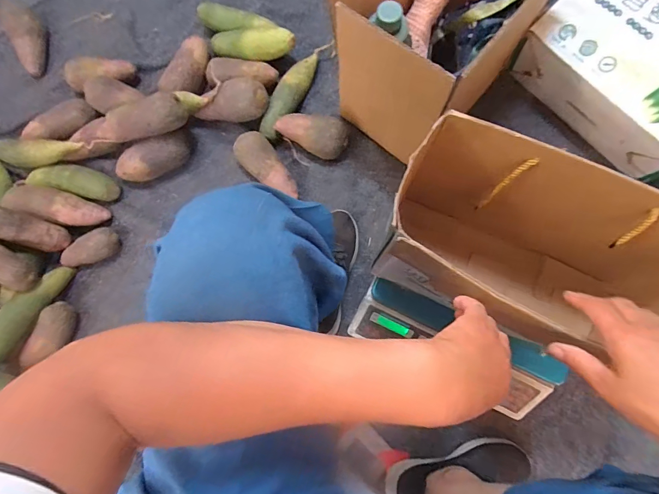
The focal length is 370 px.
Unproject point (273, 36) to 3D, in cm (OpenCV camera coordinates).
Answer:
(-11.5, -43.0, 76.5)

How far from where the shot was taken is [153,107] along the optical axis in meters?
0.669

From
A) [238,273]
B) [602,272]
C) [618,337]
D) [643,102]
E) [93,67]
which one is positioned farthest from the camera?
[93,67]

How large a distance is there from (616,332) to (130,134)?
764mm

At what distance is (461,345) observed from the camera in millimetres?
259

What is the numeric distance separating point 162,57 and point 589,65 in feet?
2.778

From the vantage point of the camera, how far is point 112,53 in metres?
0.843

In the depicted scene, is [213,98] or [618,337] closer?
[618,337]

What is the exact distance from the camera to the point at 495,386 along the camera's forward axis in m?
0.272

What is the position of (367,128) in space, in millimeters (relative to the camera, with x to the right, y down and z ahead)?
(74, -226, 718)

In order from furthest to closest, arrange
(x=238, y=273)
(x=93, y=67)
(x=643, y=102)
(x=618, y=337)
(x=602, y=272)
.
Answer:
(x=93, y=67) > (x=643, y=102) > (x=602, y=272) > (x=618, y=337) > (x=238, y=273)

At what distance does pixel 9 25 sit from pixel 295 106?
26.72 inches

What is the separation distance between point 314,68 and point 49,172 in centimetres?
56.7

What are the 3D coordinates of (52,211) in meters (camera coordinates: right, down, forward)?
(-0.524, -0.068, 0.709)

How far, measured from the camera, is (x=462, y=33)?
70.5 cm

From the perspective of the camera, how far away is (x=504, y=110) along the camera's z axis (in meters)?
0.800

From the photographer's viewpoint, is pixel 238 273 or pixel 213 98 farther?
pixel 213 98

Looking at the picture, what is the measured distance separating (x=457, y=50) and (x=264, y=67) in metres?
0.381

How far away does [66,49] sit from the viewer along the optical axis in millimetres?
872

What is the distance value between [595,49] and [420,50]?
0.965ft

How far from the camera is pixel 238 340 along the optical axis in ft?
0.755

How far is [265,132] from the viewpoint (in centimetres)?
75.6

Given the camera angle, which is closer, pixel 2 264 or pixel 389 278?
pixel 389 278
